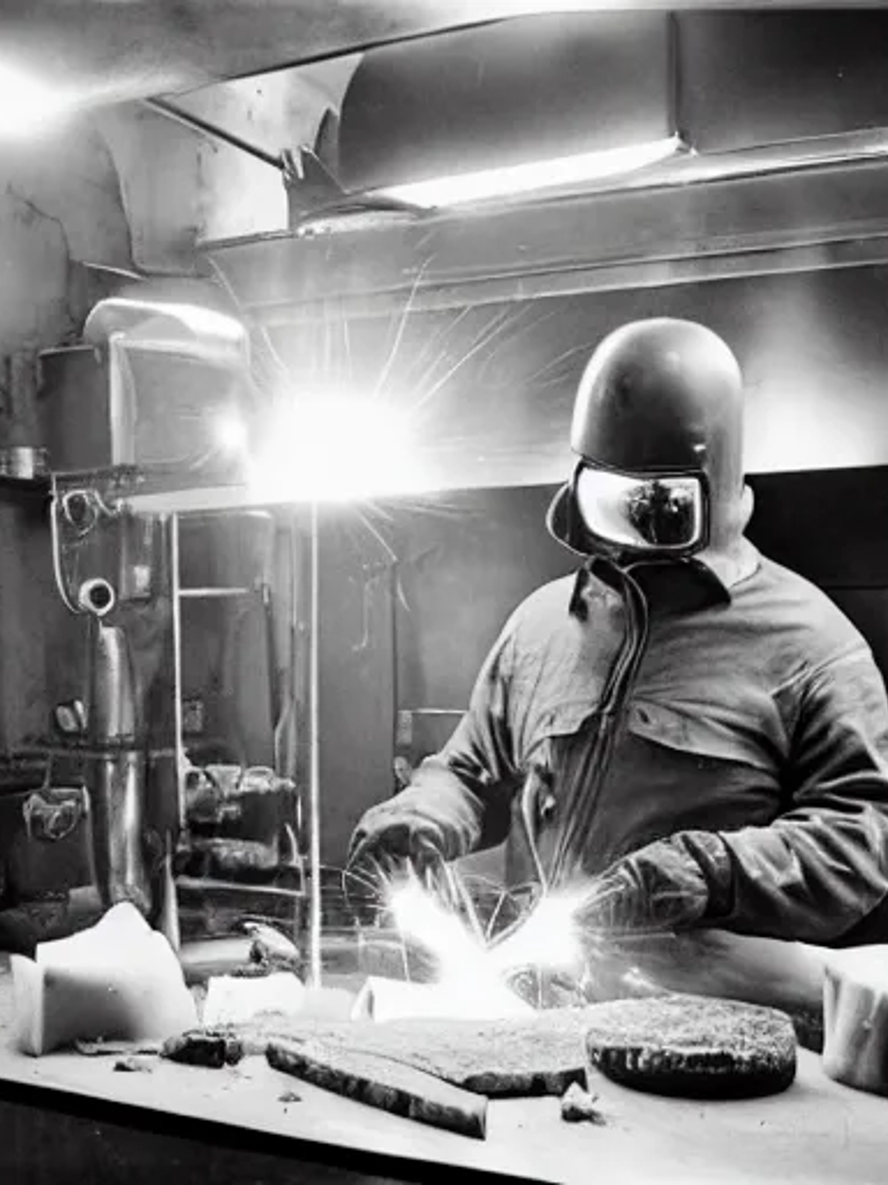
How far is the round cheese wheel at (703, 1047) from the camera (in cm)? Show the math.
Edges: (584, 1038), (797, 1054)
Real size ~ 39.5 cm
Apparent size = sqrt((797 - 584)**2 + (1054 - 1038)**2) = 214 px
Focal length ~ 1380 px
Depth = focal length * real size / apparent size = 1380 * 39.5 / 214 = 254.7 cm
